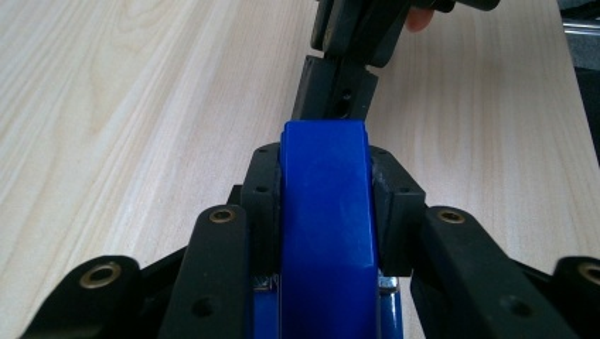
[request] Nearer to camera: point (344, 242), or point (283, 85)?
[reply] point (344, 242)
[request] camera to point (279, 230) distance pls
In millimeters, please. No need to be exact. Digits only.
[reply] 70
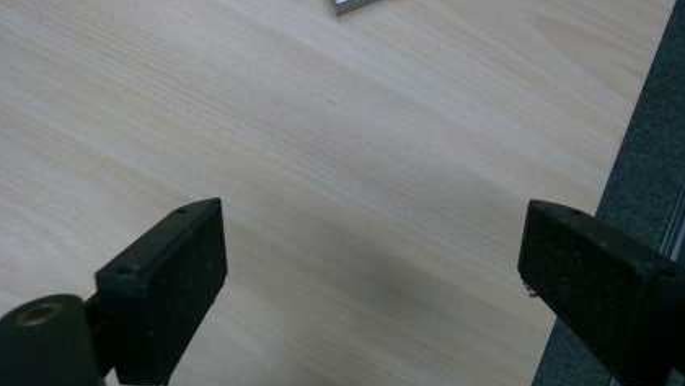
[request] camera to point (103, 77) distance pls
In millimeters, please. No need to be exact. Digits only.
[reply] 148
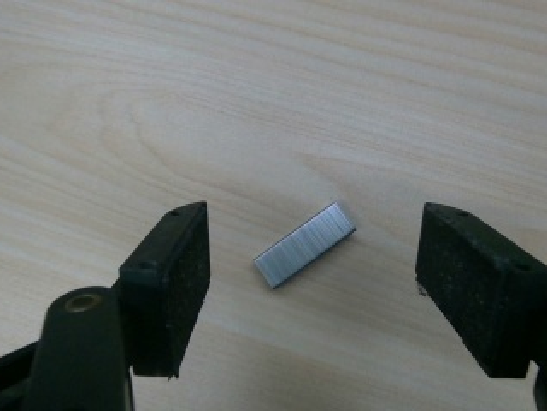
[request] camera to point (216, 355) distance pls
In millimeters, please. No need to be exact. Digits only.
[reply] 134
